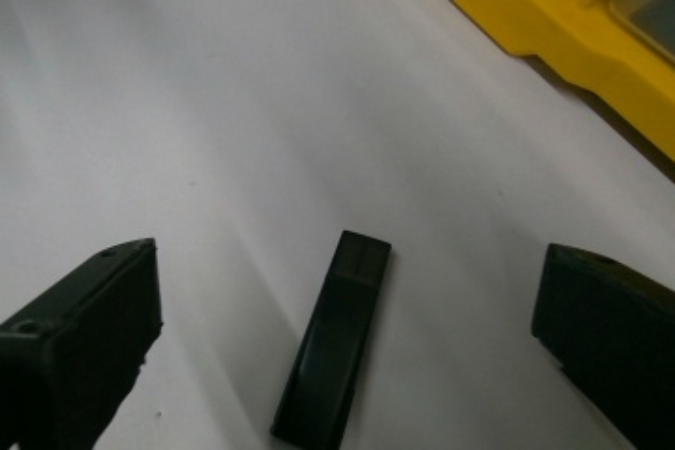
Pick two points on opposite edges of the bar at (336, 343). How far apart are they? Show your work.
True size ≈ 1.6 cm
Opposite edges: (306, 333), (363, 352)
Size in pixels = √((363 - 306)² + (352 - 333)²) = 60 px
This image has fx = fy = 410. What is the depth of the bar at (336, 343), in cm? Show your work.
Depth = focal length · true size / size in pixels = 410 · 1.6 / 60 = 10.9 cm
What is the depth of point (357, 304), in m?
0.116
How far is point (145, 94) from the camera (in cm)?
16.2
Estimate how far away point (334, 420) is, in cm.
10.5
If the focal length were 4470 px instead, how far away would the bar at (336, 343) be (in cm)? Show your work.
Depth = focal length · true size / size in pixels = 4470 · 1.6 / 60 = 119.2 cm
